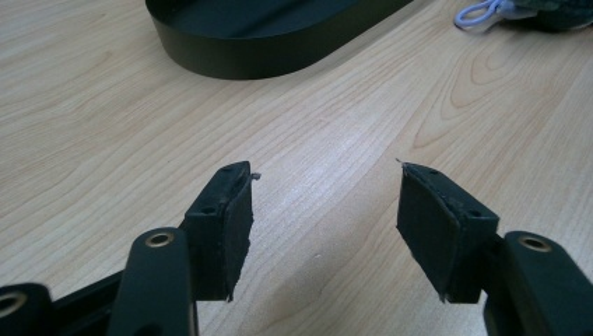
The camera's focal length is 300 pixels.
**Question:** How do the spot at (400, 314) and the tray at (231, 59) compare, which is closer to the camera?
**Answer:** spot at (400, 314)

